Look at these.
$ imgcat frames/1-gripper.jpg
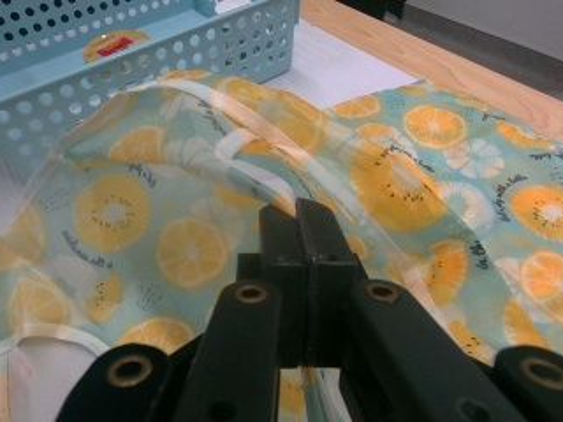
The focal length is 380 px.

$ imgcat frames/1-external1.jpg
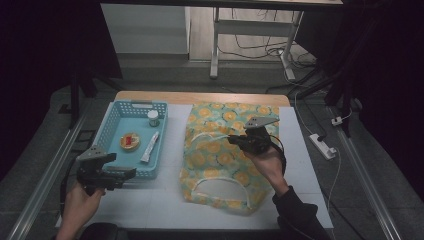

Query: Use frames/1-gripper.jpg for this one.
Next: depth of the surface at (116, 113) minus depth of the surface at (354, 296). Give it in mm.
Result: 96 mm
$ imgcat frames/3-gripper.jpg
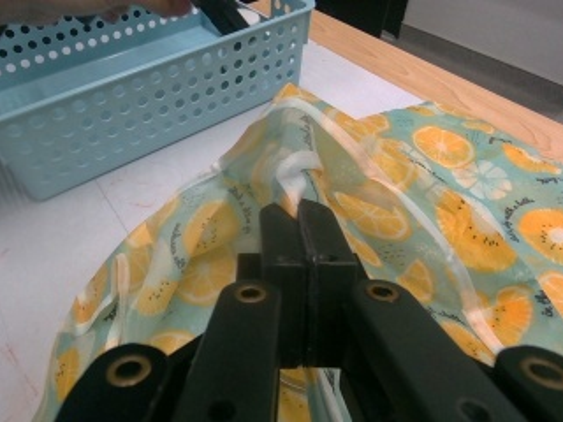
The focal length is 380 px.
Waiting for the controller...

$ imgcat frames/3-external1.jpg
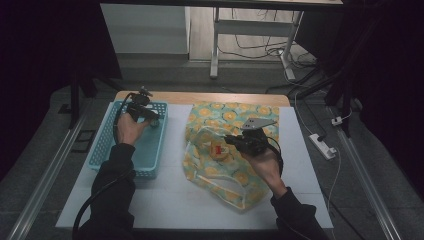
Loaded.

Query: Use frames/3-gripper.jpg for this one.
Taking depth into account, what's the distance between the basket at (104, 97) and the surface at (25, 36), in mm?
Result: 209 mm
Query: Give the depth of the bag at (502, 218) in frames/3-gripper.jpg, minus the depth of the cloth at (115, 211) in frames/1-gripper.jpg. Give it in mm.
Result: 81 mm
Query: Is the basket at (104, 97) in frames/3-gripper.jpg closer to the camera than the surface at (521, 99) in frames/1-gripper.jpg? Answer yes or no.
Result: yes
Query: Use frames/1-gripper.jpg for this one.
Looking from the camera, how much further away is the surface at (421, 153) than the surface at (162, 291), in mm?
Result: 80 mm
